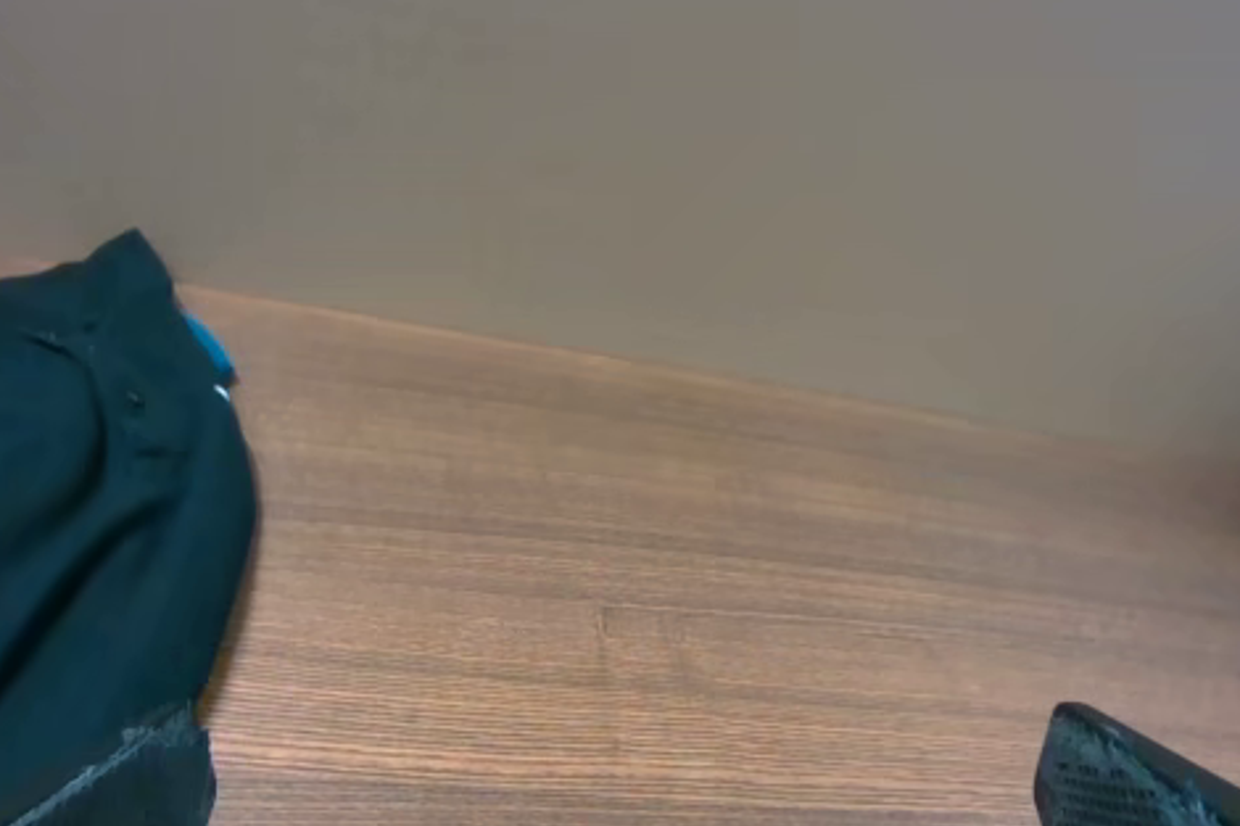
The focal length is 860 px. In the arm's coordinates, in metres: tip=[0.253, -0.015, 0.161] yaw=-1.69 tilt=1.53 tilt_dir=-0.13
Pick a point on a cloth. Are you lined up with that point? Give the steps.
Cloth: at (25, 484)
Where the gripper would land, going straight down: below the image
Gap right in the image ≈ -0.202 m
Gap up in the image ≈ 0.208 m
Image right, in the arm's axes = (cos(yaw), sin(yaw)) = (cos(-1.69), sin(-1.69)) = (-0.119, -0.993)
Image up, in the arm's axes = (-sin(yaw), cos(yaw)) = (0.993, -0.119)
Move = gap right × image right + gap up × image up = -0.202 × (-0.119, -0.993) + 0.208 × (0.993, -0.119) = (0.231, 0.176) m
Goal = tip + move = (0.253, -0.015) + (0.231, 0.176) = (0.484, 0.161) m
Length of the move = √(0.231² + 0.176²) = 0.290 m
Lined up (within 0.02 m)? 0.290 ≥ 0.02, so no
